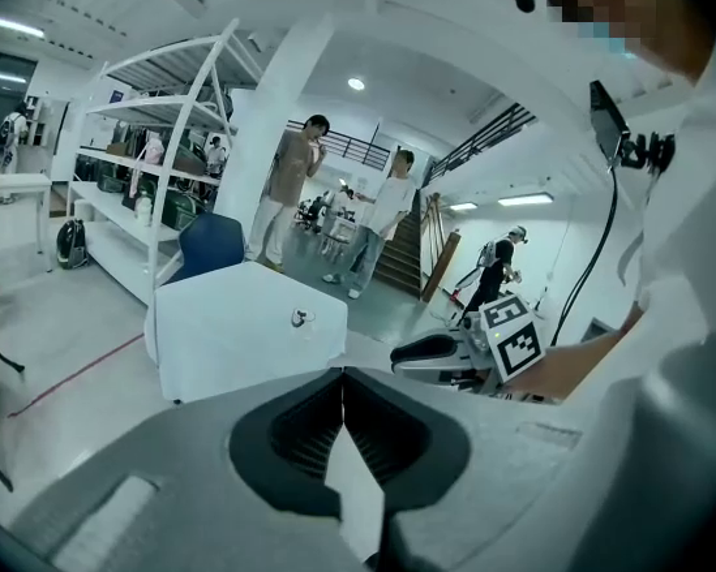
Input: Please report the distance between the lens and the cup seen at (x=300, y=318). (Unit: cm) Use a full sentence.
Output: The cup seen at (x=300, y=318) lies at roughly 61.9 centimetres from the camera.
Input: Please report the distance between the lens and the spot at (x=168, y=331). (Unit: cm) Use a full sentence.
Output: The spot at (x=168, y=331) lies at roughly 51.6 centimetres from the camera.
Input: Please report the distance between the lens and the table seen at (x=245, y=331). (Unit: cm) Use a full sentence.
Output: The table seen at (x=245, y=331) lies at roughly 58.4 centimetres from the camera.
Input: Please report the distance between the lens and the spot at (x=322, y=179). (Unit: cm) Use a full sentence.
Output: The spot at (x=322, y=179) lies at roughly 599.8 centimetres from the camera.
